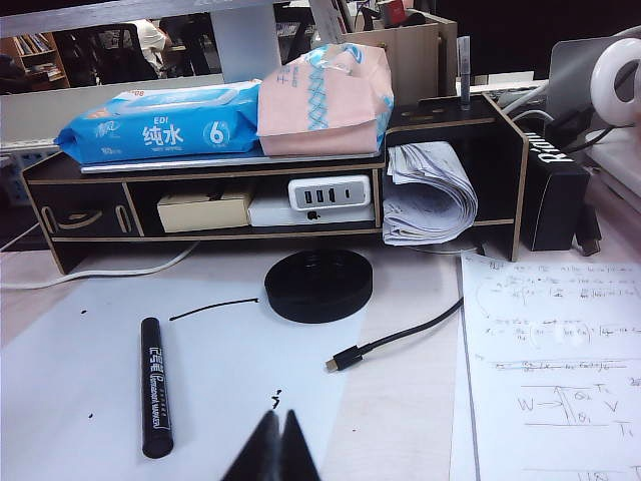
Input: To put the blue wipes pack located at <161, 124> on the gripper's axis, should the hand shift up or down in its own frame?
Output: It's down in the gripper's frame.
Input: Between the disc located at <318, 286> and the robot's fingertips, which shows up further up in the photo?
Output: In the photo, the disc located at <318, 286> appears further up.
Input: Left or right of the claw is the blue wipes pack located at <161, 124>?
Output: From what I can see, left.
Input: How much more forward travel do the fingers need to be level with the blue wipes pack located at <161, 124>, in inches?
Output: 13.9 inches.
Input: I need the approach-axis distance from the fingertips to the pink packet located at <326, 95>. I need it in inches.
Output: Around 13.7 inches to go.
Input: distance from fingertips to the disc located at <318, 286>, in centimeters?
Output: Around 31.9 centimeters to the disc located at <318, 286>.
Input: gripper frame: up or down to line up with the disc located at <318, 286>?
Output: The gripper should go down.
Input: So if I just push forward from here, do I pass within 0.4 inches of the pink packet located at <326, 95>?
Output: No
